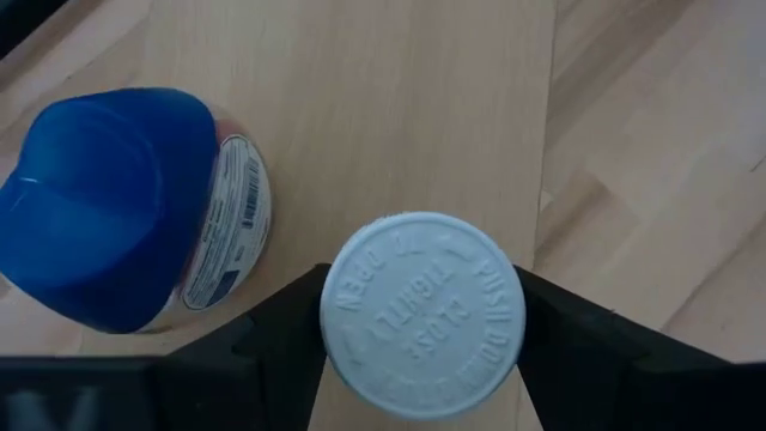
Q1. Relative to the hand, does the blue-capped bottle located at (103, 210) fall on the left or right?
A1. Left

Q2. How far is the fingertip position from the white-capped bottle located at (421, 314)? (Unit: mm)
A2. 24 millimetres

